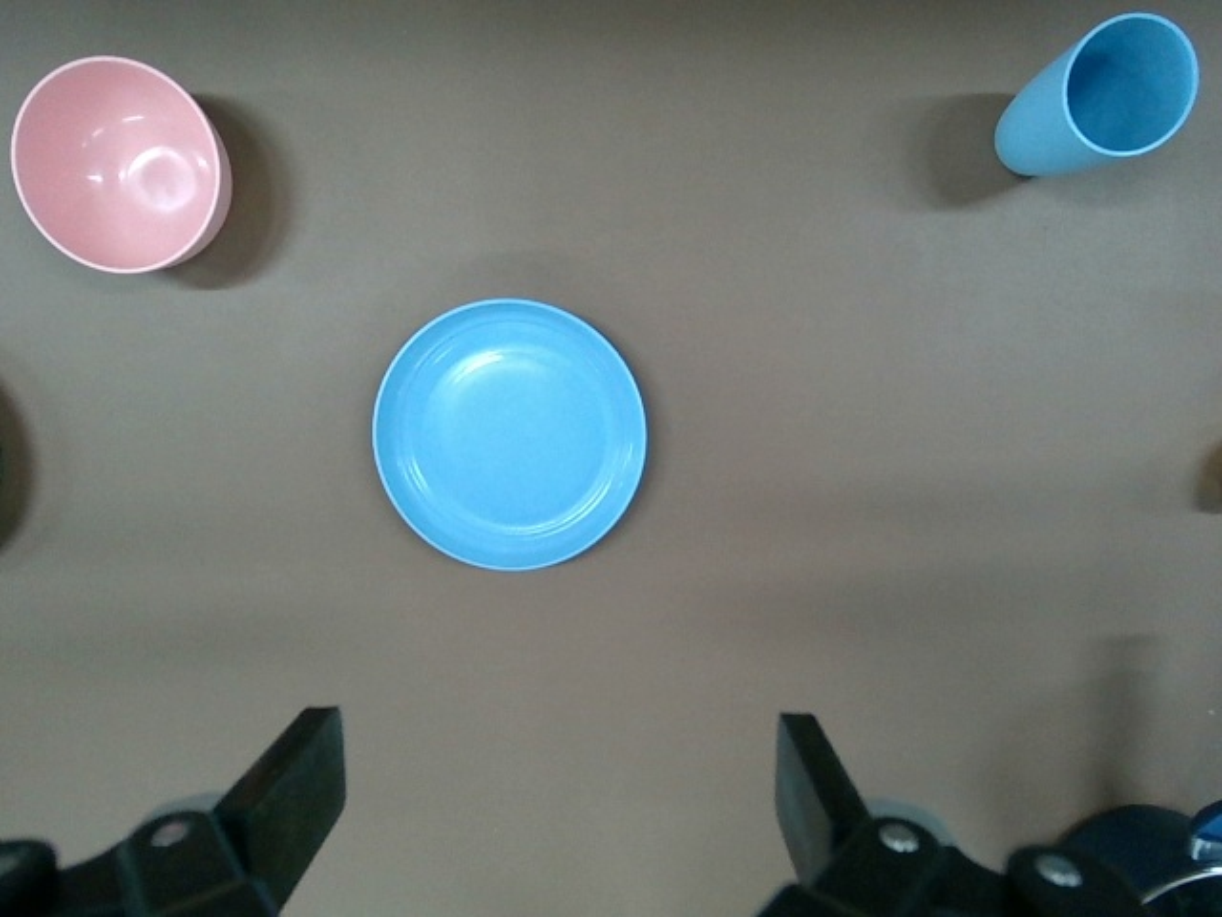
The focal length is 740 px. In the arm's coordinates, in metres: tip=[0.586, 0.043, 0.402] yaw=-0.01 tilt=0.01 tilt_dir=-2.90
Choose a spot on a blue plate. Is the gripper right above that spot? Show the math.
Blue plate: pixel (506, 411)
Going straight down, the gripper lands at: (602, 479)
Error right in the picture ≈ -0.070 m
Error up in the picture ≈ 0.051 m
Picture right, in the arm's axes = (cos(yaw), sin(yaw)) = (cos(-0.01), sin(-0.01)) = (1.000, -0.010)
Picture up, in the arm's axes = (-sin(yaw), cos(yaw)) = (0.010, 1.000)
Move = error right * picture right + error up * picture up = -0.070 * (1.000, -0.010) + 0.051 * (0.010, 1.000) = (-0.069, 0.052) m
Goal = tip + move = (0.586, 0.043) + (-0.069, 0.052) = (0.517, 0.095) m
Length of the move = sqrt((-0.069)^2 + 0.052^2) = 0.086 m
Lined up (within 0.02 m)? 0.086 >= 0.02, so no
